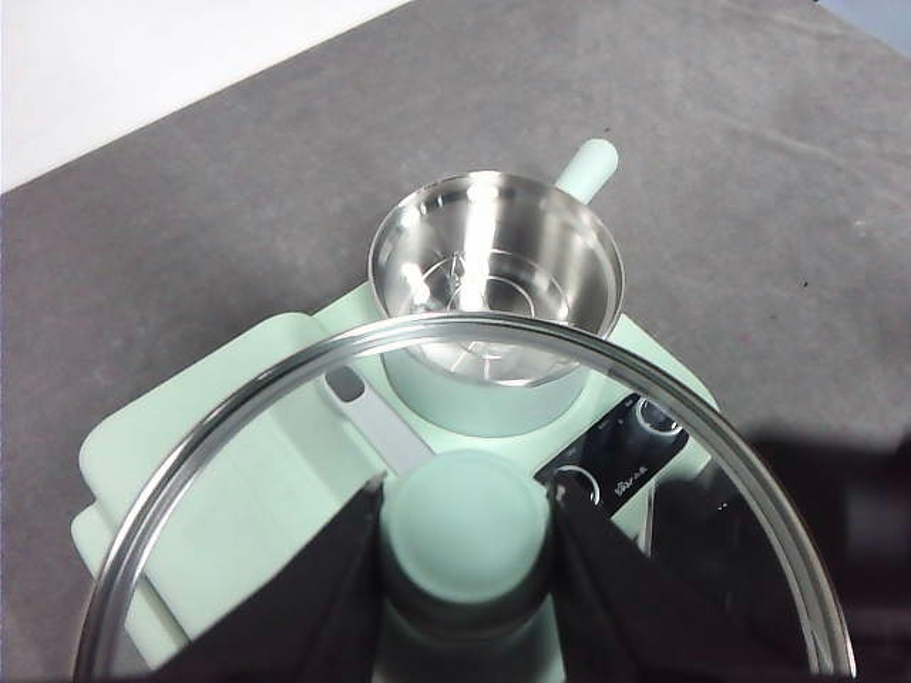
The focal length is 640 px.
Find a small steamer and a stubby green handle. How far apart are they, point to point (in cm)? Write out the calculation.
Small steamer: at (498, 272), depth ≈ 43.7 cm
Stubby green handle: at (587, 167), depth ≈ 47.1 cm
Difference across the image ≈ 10.4 cm
Depth difference = 47.1 − 43.7 = 3.4 cm
Distance = √(difference across the image² + depth difference²) = √(10.4² + 3.4²) = 10.9 cm
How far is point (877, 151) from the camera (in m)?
0.66
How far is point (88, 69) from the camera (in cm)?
55.6
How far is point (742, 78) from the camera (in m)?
0.71
